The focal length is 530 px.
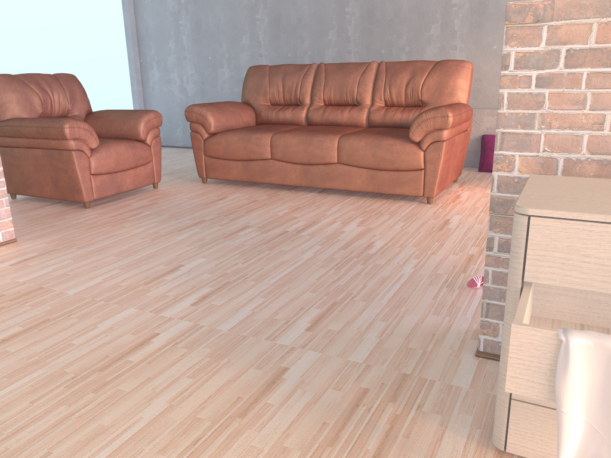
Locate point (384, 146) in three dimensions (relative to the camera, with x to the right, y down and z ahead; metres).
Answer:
(0.54, -0.57, 3.64)

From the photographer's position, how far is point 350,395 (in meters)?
1.51

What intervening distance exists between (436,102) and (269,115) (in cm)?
145

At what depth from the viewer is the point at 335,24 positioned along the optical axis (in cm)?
537

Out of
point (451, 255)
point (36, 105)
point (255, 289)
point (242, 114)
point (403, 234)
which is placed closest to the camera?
point (255, 289)

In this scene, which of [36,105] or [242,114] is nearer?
[36,105]

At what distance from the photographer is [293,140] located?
3.95 m

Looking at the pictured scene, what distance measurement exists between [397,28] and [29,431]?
4736mm

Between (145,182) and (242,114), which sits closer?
(145,182)

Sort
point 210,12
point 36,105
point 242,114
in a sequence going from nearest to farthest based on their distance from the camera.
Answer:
point 36,105, point 242,114, point 210,12

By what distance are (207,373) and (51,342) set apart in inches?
24.6

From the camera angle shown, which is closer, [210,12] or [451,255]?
[451,255]

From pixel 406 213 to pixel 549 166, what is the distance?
6.39 feet

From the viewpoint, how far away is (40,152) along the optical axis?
3659 mm

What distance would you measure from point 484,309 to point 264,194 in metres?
2.58

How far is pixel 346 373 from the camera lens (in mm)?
1622

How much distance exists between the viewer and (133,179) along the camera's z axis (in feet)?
13.3

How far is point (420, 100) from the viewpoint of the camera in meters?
4.15

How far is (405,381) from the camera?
157 centimetres

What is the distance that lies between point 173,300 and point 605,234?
1625mm

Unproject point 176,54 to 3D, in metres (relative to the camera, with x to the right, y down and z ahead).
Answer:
(-1.55, -2.09, 6.34)

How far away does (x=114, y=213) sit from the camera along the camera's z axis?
3.57m

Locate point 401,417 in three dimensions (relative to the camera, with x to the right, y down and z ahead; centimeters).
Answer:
(26, 50, 141)
